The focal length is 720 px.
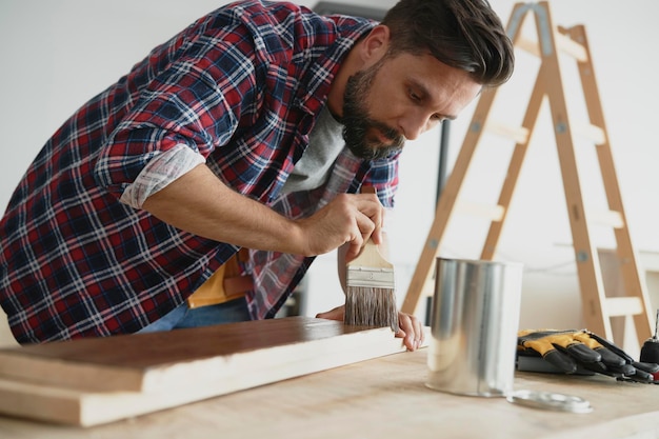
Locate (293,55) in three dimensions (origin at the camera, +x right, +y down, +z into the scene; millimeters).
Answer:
(-75, -337, 1475)

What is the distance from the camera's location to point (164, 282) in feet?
5.11

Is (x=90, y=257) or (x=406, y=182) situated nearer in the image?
(x=90, y=257)

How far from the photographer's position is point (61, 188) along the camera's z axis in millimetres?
1497

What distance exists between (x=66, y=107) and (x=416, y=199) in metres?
1.96

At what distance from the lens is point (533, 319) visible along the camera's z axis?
3594mm

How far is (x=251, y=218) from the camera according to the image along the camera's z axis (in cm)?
131

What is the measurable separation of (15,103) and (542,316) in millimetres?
2790

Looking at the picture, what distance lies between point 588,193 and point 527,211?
30 centimetres

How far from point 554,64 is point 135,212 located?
70.2 inches

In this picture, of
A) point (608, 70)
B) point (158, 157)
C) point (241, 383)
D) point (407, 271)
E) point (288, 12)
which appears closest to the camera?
point (241, 383)

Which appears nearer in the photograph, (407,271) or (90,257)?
(90,257)

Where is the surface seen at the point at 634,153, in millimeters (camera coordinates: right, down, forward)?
(1469, -320, 3461)

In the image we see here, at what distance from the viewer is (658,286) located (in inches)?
131

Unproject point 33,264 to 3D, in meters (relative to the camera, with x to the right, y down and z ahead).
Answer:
(-0.63, 0.10, 1.53)

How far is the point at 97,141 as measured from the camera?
149 centimetres

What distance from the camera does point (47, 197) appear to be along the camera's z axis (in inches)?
60.0

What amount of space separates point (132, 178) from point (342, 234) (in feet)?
1.25

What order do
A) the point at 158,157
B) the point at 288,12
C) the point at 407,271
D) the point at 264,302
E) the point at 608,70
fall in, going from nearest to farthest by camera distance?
the point at 158,157, the point at 288,12, the point at 264,302, the point at 608,70, the point at 407,271

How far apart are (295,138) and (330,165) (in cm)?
25

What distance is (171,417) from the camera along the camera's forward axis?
709 mm

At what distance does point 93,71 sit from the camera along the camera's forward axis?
3631 mm

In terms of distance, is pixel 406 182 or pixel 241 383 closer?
pixel 241 383
